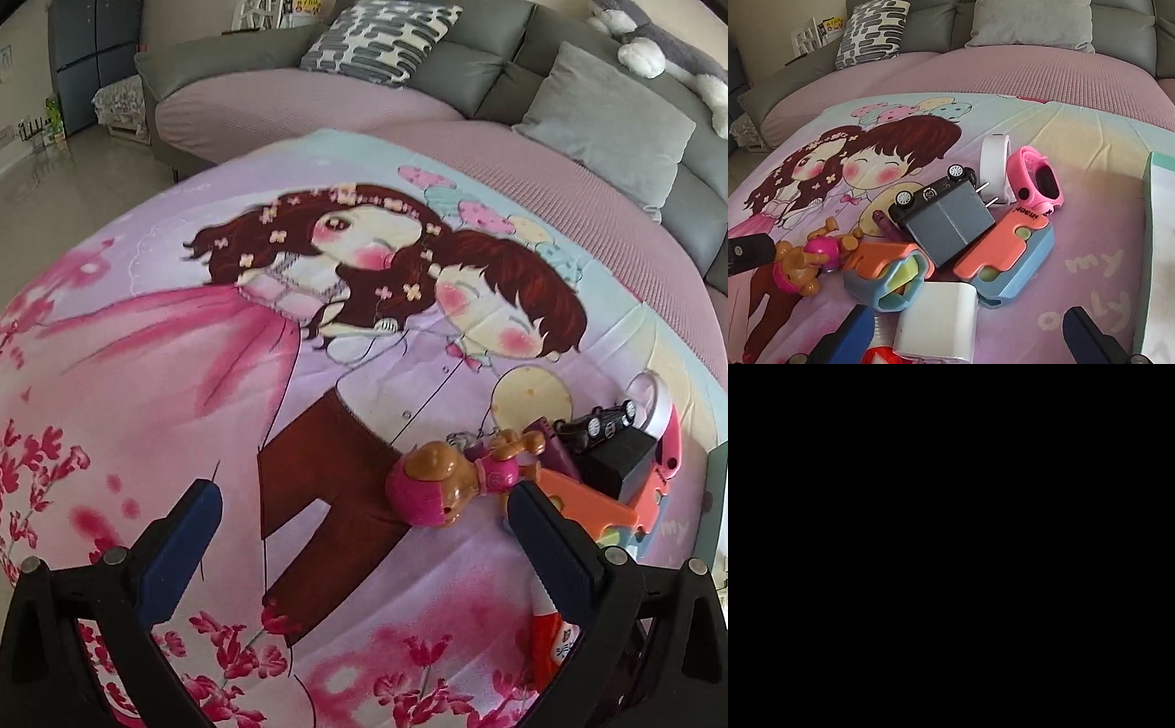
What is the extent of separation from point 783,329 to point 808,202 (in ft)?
0.489

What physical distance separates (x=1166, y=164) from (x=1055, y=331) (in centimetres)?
17.4

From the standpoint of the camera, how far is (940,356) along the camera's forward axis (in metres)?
0.099

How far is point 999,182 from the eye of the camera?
0.178 meters

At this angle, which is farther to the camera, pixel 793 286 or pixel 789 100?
pixel 789 100

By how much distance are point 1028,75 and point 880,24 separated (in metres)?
0.788

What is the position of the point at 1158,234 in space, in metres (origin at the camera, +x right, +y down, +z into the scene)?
(0.154, 0.030, 0.142)

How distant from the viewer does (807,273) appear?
0.512 feet

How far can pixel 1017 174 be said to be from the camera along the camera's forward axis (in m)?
0.169

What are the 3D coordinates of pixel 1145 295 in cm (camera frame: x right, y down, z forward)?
(10.3, 5.4, 9.5)

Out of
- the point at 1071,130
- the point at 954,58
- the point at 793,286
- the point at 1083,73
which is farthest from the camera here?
the point at 954,58

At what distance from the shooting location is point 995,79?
46.0cm

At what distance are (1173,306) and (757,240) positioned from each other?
25.4 centimetres

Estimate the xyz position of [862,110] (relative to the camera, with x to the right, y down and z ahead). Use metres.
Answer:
(-0.158, -0.135, 0.429)

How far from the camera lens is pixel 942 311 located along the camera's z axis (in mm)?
116

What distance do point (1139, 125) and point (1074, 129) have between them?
0.112 m

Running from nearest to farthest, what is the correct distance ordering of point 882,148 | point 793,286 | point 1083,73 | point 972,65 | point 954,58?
point 793,286 → point 882,148 → point 1083,73 → point 972,65 → point 954,58

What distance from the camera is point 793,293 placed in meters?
0.166

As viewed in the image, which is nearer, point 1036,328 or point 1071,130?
point 1036,328

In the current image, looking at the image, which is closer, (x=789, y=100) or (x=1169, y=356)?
(x=1169, y=356)

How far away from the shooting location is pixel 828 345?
0.068m

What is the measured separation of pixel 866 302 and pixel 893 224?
71 millimetres

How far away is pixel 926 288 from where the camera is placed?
0.128m
